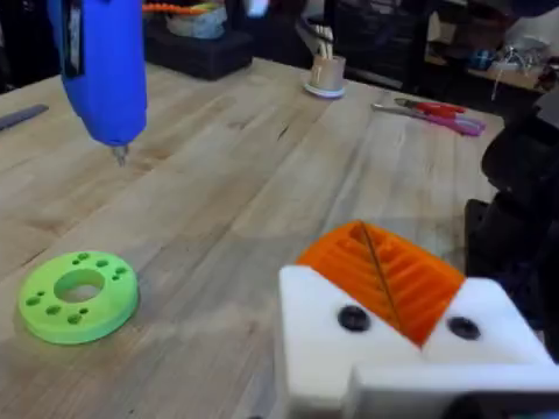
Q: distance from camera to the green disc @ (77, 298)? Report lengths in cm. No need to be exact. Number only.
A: 34
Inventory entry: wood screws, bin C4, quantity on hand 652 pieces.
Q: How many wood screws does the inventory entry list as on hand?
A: 652 pieces
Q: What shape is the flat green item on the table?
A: It is a round disc with a hole in the middle and smaller holes around it.
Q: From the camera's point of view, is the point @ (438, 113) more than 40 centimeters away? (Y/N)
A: Y.
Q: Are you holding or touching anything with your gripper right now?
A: No, my gripper does not appear to be holding anything.
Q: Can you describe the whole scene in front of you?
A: I see a light wooden tabletop with a lime-green disc that has several holes in it, and a blue object with a small pointed metal tip above the table. Farther back there are a small cup holding thin sticks, some hand tools with red and pink handles, and dark clutter. My white and orange gripper is in the foreground at the lower right.
